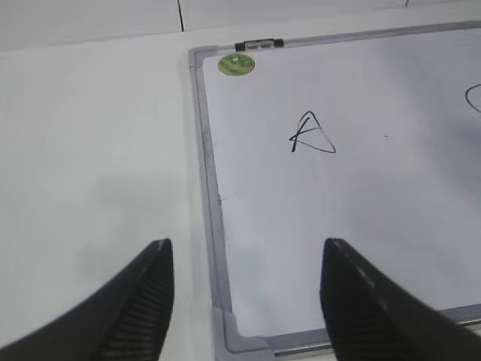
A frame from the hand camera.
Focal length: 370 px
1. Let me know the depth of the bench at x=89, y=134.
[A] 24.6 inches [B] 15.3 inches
B
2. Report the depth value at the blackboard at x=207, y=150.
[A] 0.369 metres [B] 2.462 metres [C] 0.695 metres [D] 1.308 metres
A
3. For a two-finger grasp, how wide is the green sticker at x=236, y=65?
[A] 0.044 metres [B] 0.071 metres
A
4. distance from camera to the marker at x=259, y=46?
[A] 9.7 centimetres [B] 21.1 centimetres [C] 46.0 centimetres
C
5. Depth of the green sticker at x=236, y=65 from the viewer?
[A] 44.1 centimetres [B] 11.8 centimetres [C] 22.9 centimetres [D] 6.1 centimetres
A
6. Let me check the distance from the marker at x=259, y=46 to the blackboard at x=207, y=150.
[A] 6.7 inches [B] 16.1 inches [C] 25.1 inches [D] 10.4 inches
A
